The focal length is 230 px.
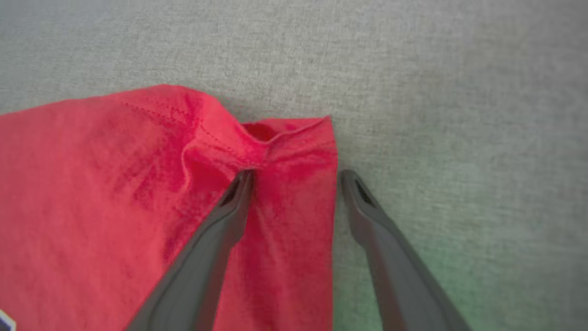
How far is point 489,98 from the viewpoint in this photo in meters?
0.092

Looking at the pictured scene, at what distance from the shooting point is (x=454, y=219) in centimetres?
8.9

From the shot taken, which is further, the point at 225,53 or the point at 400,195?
the point at 225,53

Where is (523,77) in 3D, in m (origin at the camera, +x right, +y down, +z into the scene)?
(0.099, -0.036, 0.090)

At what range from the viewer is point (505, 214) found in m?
0.085

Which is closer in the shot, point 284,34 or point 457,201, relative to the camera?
point 457,201

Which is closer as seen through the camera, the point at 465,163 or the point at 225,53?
the point at 465,163

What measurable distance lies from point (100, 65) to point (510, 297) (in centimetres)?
24.1

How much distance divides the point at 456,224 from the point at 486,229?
0.037 feet

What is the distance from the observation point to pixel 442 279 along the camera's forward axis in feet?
0.281

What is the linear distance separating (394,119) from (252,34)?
84mm

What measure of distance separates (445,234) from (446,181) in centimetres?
2.1

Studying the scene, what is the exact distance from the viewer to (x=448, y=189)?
0.091 metres

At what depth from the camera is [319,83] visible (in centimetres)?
10.7

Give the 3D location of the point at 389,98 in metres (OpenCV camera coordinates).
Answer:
(0.043, -0.029, 0.100)

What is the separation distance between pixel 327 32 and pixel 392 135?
59mm

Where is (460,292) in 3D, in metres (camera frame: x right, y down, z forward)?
(0.066, 0.051, 0.085)

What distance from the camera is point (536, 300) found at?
79mm

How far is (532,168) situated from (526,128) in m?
0.017

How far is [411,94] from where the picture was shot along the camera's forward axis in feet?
0.321

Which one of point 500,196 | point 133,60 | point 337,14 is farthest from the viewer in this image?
point 133,60

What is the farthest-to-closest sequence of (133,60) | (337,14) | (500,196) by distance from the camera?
1. (133,60)
2. (337,14)
3. (500,196)

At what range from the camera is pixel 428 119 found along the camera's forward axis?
9.5 centimetres
